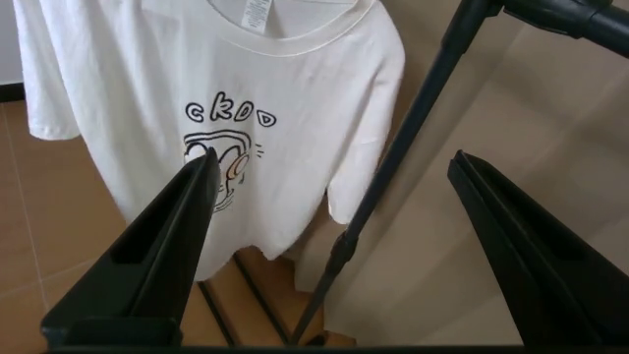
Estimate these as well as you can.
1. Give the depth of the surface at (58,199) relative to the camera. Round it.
1.24 meters or so.
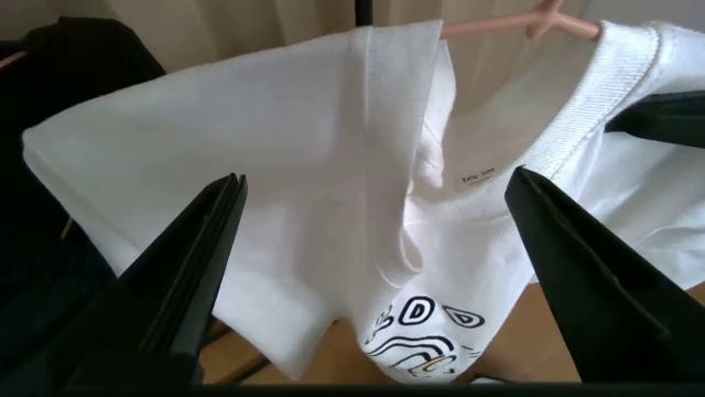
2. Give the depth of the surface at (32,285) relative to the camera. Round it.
0.29 meters or so.
